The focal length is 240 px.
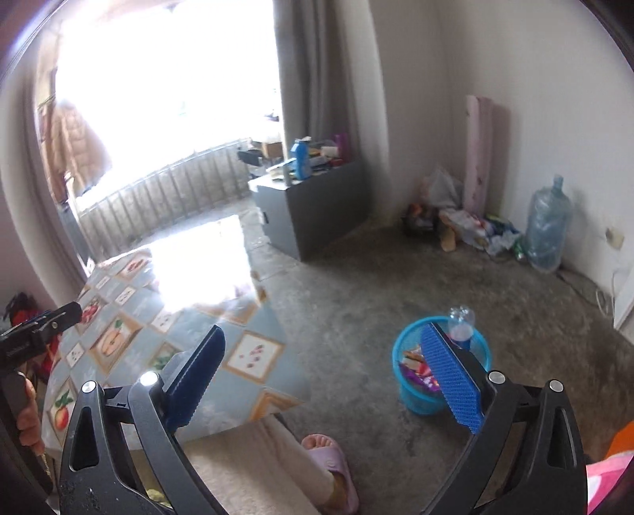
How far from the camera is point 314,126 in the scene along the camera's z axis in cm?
134.1

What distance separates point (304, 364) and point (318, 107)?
137.5 centimetres

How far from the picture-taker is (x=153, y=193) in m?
1.916

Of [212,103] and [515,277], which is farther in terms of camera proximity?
[212,103]

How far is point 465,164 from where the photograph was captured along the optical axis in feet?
4.214

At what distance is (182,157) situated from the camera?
6.261 feet

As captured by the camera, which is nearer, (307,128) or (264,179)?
(264,179)

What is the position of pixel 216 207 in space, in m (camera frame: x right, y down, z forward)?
(-1.067, -0.533, 2.225)

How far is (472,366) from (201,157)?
8.244 ft

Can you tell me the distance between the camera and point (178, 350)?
11.18 inches

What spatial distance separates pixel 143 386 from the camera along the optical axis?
0.183 feet

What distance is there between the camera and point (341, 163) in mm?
1236

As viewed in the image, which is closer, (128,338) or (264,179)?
(128,338)

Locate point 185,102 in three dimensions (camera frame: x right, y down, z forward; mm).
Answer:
(-1289, -1482, 1645)

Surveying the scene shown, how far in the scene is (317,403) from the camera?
0.638 m

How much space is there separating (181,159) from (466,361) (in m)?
2.530

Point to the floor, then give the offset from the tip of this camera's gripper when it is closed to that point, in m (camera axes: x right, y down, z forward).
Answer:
[396, 277], offset (0.316, 0.035, 0.911)

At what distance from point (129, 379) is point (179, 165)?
2.296 metres
